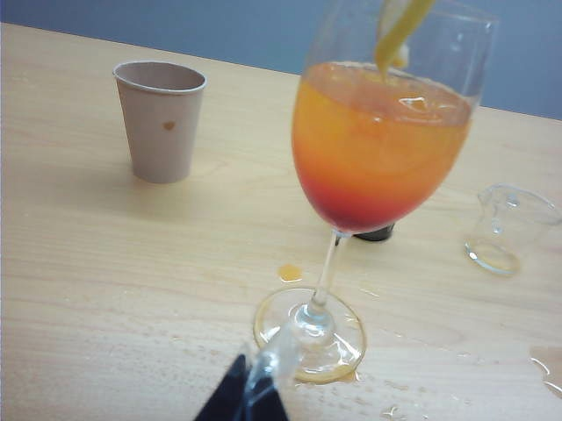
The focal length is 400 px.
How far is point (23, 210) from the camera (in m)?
0.312
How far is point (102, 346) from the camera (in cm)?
23.1
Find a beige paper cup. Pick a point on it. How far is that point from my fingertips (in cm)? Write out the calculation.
Where the fingertips would meet: pixel (249, 371), depth ≈ 9.5 cm
Beige paper cup: pixel (161, 94), depth ≈ 31.7 cm
Ahead = object depth − fingertip depth = 31.7 − 9.5 = 22.2 cm
Right of the fingertips ≈ -9.2 cm
Down from the fingertips ≈ -13.1 cm
Distance = √(ahead² + right² + down²) = √(22.2² + (-9.2)² + (-13.1)²) = 27.4 cm
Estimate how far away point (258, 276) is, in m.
0.298
